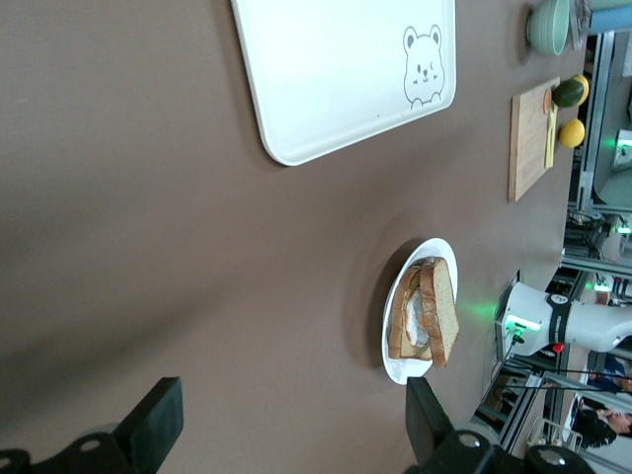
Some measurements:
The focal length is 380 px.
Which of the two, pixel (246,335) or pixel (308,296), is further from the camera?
pixel (308,296)

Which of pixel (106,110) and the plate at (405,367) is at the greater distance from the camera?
plate at (405,367)

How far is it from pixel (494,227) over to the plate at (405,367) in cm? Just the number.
45.3

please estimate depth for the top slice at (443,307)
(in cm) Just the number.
54.9

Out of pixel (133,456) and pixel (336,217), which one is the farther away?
pixel (336,217)

